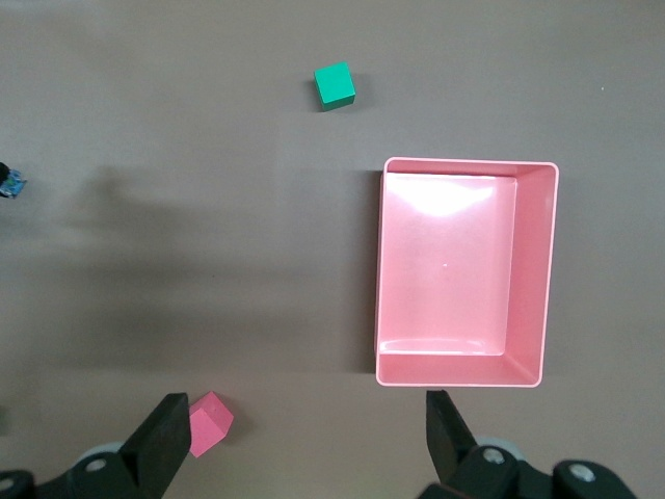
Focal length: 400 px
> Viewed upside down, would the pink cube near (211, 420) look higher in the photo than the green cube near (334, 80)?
yes
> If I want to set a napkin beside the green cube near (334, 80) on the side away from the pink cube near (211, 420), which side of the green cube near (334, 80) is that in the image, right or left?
right
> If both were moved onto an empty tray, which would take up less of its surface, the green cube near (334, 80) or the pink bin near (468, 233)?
the green cube
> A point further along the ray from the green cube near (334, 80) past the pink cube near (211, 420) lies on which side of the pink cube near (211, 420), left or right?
left
